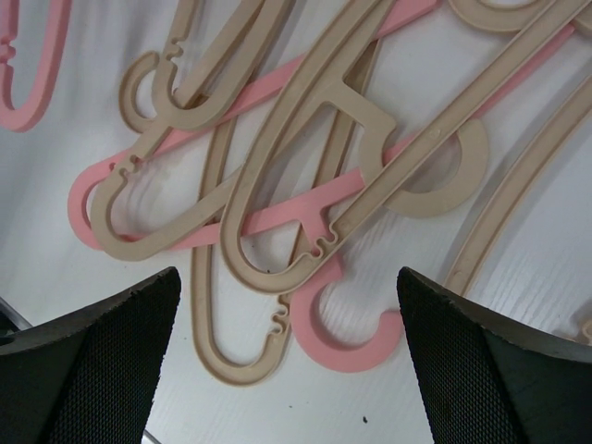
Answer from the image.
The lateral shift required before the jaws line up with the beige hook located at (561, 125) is 16.0 centimetres to the right.
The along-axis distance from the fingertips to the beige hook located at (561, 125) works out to 9.8 centimetres.
